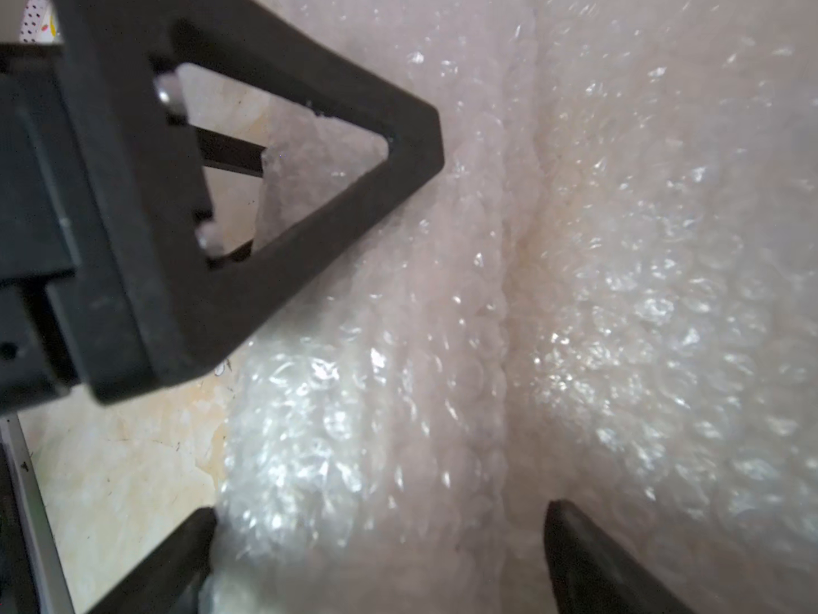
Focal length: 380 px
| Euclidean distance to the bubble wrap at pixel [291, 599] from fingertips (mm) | 24 |
